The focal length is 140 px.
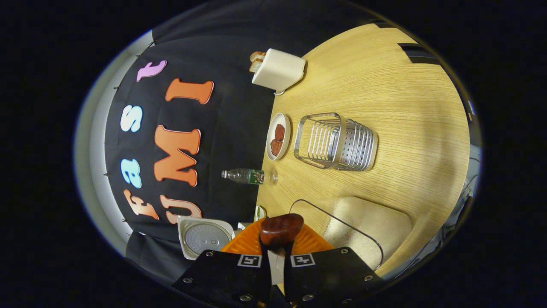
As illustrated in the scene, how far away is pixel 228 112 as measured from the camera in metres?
0.685

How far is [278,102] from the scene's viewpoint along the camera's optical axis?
25.53 inches

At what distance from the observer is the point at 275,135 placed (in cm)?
57.1

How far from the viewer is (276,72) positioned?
0.360 metres

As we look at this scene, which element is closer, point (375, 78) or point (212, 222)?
point (375, 78)

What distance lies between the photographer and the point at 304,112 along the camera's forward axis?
1.330ft

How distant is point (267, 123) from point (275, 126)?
0.196 meters

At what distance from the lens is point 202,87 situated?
59.5 centimetres

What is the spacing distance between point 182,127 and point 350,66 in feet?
2.613

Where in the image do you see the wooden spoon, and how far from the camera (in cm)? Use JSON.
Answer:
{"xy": [281, 229], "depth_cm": 8.9}

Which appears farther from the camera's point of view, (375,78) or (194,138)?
(194,138)

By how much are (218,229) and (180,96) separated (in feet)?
2.557

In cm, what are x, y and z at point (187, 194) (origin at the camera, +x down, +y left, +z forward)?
(26.4, 55.7, 69.9)

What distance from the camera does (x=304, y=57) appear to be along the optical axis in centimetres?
40.1

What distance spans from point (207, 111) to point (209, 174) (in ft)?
1.335

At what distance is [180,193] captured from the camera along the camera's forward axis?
67.9 cm

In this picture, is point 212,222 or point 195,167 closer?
point 212,222

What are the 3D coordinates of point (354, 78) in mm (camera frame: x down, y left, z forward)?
(-189, -166, 206)

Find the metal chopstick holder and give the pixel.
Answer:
(337,142)
